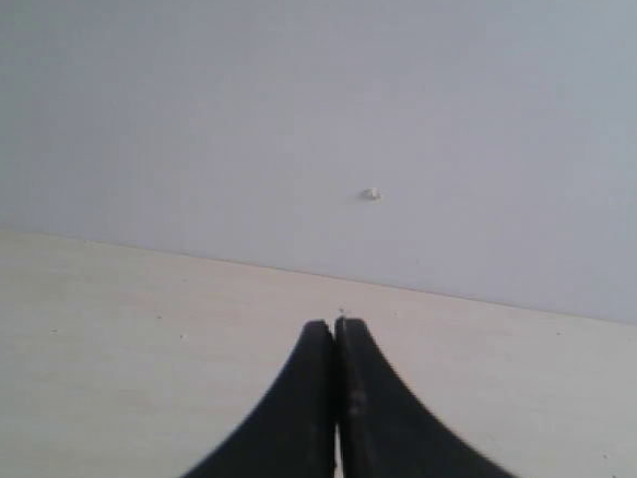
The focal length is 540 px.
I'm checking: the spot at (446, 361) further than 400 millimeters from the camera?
yes
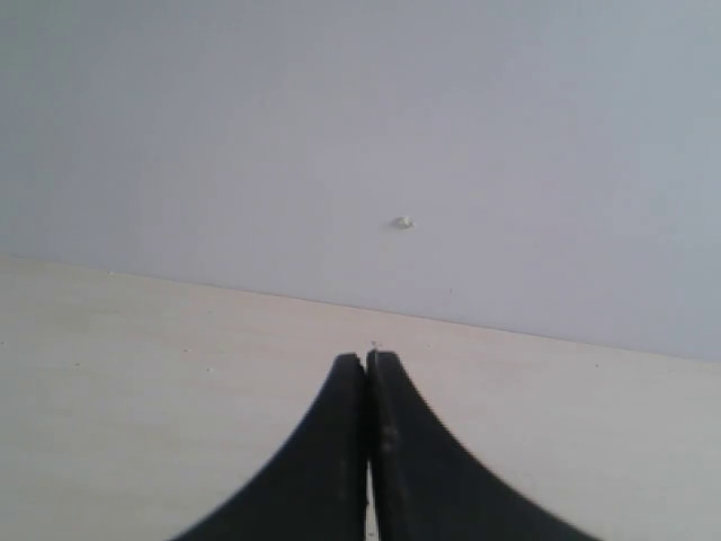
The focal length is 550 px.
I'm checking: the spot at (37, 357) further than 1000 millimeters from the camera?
no
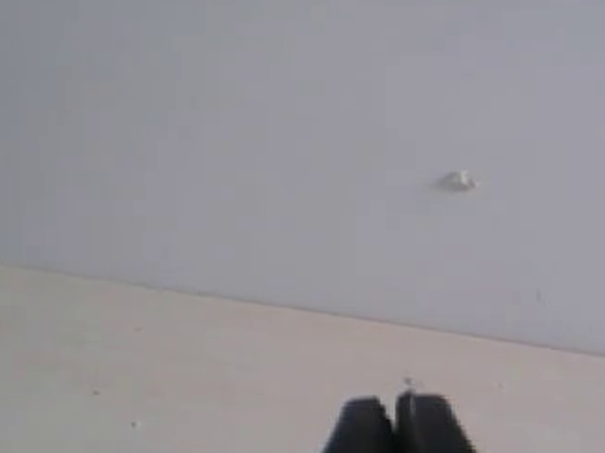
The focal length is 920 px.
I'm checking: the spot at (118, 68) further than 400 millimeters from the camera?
yes
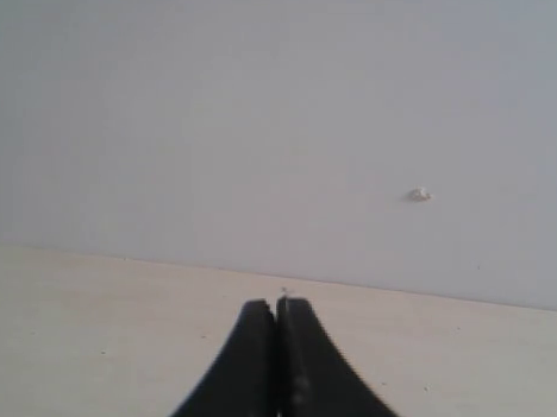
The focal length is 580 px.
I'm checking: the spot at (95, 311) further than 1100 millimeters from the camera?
no
